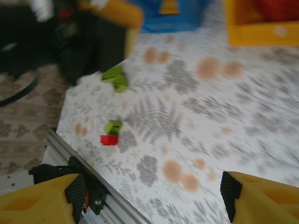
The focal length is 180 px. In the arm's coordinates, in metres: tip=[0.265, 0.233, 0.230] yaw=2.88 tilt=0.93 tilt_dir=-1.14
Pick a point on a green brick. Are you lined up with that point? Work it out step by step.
Green brick: pixel (116, 78)
Where the gripper would land if lowered straight down: (251, 162)
Offset right in the image ≈ -0.265 m
Offset up in the image ≈ 0.193 m
Image right, in the arm's axes = (cos(yaw), sin(yaw)) = (cos(2.88), sin(2.88)) = (-0.966, 0.259)
Image up, in the arm's axes = (-sin(yaw), cos(yaw)) = (-0.259, -0.966)
Move = offset right · image right + offset up · image up = -0.265 · (-0.966, 0.259) + 0.193 · (-0.259, -0.966) = (0.206, -0.255) m
Goal = tip + move = (0.265, 0.233) + (0.206, -0.255) = (0.471, -0.022) m
Length of the move = √(0.206² + (-0.255)²) = 0.328 m
Lined up (within 0.02 m)? 0.328 ≥ 0.02, so no
